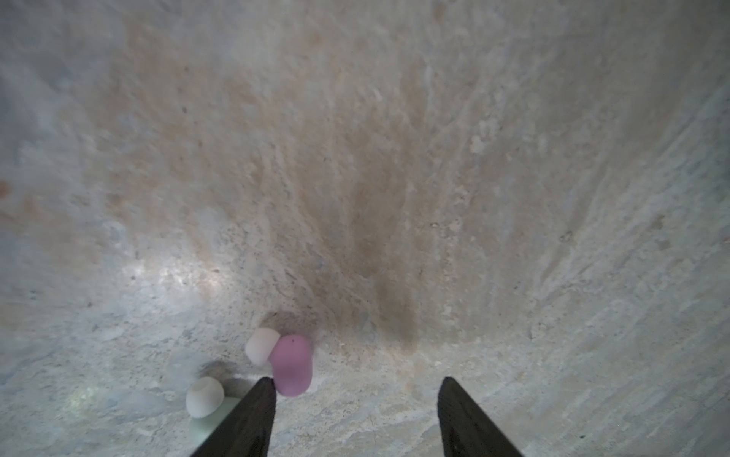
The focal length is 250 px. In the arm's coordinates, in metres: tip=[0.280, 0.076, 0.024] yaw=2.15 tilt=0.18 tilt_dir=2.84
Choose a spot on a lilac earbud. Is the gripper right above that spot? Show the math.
Lilac earbud: at (292, 364)
Going straight down, the gripper lands at: (344, 364)
Error right in the picture ≈ -0.020 m
Error up in the picture ≈ 0.012 m
Picture right, in the arm's axes = (cos(yaw), sin(yaw)) = (cos(2.15), sin(2.15)) = (-0.547, 0.837)
Picture up, in the arm's axes = (-sin(yaw), cos(yaw)) = (-0.837, -0.547)
Move = error right * picture right + error up * picture up = -0.020 * (-0.547, 0.837) + 0.012 * (-0.837, -0.547) = (0.001, -0.023) m
Goal = tip + move = (0.280, 0.076) + (0.001, -0.023) = (0.281, 0.053) m
Length of the move = sqrt(0.001^2 + (-0.023)^2) = 0.023 m
Lined up (within 0.02 m)? 0.023 >= 0.02, so no
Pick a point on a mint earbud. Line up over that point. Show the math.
Mint earbud: at (205, 419)
Going straight down, the gripper lands at: (344, 364)
Error right in the picture ≈ -0.052 m
Error up in the picture ≈ -0.006 m
Picture right, in the arm's axes = (cos(yaw), sin(yaw)) = (cos(2.15), sin(2.15)) = (-0.547, 0.837)
Picture up, in the arm's axes = (-sin(yaw), cos(yaw)) = (-0.837, -0.547)
Move = error right * picture right + error up * picture up = -0.052 * (-0.547, 0.837) + (-0.006) * (-0.837, -0.547) = (0.033, -0.040) m
Goal = tip + move = (0.280, 0.076) + (0.033, -0.040) = (0.313, 0.036) m
Length of the move = sqrt(0.033^2 + (-0.040)^2) = 0.052 m
Lined up to begin with (within 0.02 m)? 0.052 >= 0.02, so no
